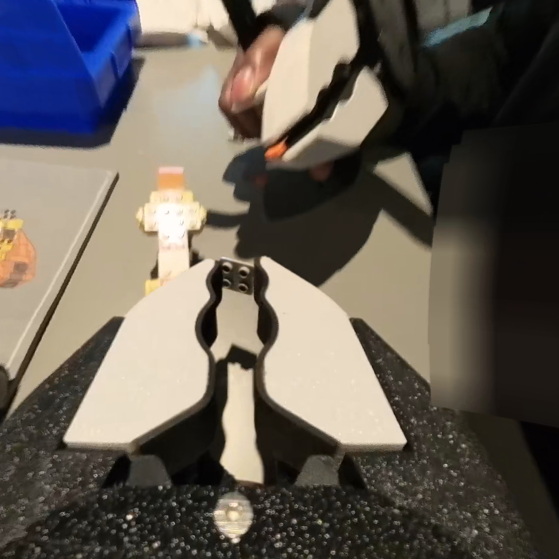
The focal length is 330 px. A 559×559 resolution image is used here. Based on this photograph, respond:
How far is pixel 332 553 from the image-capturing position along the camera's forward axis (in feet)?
0.148

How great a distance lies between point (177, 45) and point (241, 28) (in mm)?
368

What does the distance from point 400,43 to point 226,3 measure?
0.105 m

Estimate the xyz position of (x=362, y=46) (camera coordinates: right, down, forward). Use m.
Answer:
(0.044, -0.131, 0.198)

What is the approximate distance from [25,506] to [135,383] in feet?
0.090

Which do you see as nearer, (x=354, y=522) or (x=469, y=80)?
(x=354, y=522)

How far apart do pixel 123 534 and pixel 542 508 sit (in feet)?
0.662

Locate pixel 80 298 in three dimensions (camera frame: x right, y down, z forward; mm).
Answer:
(-125, 12, 189)

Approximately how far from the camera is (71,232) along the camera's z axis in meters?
0.215

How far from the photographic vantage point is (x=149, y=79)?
0.384m

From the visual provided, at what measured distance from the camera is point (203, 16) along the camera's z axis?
0.465m

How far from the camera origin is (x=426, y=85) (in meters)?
0.289

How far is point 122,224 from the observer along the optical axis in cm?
23.3

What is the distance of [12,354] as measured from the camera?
0.511ft

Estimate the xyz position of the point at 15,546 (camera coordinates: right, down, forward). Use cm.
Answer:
(-3.7, 3.7, 4.0)

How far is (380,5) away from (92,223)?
21.9 cm

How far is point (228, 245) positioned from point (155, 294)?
0.142m

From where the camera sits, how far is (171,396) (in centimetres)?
6.8

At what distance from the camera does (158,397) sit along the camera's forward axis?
67mm

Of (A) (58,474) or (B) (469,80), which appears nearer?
(A) (58,474)
